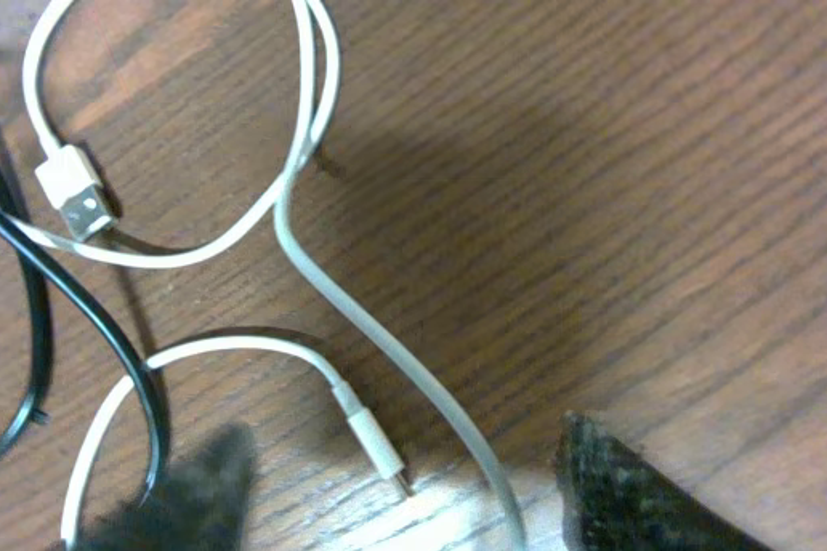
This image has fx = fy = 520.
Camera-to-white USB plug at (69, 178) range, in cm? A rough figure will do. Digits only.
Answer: 15
